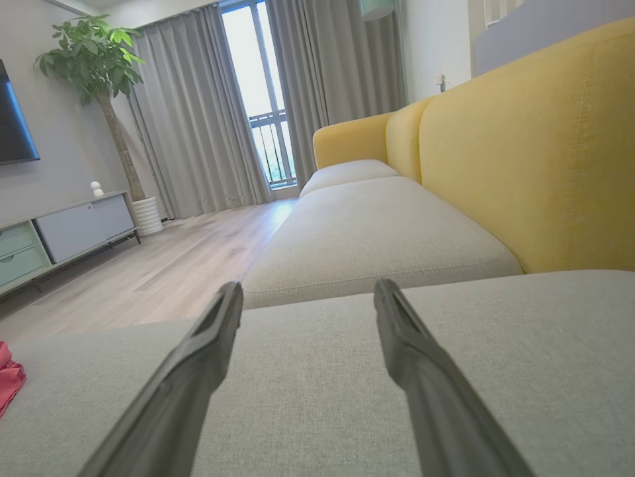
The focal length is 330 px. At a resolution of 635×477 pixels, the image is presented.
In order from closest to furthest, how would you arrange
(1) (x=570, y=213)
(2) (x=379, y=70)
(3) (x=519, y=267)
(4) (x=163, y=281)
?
(1) (x=570, y=213), (3) (x=519, y=267), (4) (x=163, y=281), (2) (x=379, y=70)

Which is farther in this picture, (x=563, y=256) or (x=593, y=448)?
(x=563, y=256)

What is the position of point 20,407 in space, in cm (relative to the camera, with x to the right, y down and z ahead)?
(-33.2, 18.8, 32.5)

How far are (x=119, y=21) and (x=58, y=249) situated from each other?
8.730 feet

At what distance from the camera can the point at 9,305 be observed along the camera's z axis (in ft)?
6.360

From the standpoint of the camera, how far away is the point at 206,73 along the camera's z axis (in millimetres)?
3497

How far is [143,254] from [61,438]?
2.529 meters

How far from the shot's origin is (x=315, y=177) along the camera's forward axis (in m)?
2.215

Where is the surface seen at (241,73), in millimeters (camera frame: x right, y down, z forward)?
(-830, -1777, 3625)

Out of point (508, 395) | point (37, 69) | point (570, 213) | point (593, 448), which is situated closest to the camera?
point (593, 448)

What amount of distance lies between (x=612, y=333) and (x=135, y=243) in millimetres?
3347

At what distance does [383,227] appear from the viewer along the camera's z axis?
30.91 inches

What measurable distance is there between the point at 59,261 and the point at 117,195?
0.839 meters

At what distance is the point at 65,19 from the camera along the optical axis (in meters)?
2.932

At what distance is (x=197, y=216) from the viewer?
3.886 meters

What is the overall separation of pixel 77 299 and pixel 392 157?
2.185m

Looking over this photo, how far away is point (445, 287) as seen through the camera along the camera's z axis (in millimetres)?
447

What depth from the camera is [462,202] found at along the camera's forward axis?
95.2cm

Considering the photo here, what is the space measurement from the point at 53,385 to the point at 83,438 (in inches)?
5.63

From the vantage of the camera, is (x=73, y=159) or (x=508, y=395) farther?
(x=73, y=159)

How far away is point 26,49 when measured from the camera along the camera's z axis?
2493 millimetres

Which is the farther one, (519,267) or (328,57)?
(328,57)

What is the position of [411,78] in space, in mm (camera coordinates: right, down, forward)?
(827, -1413, 3023)
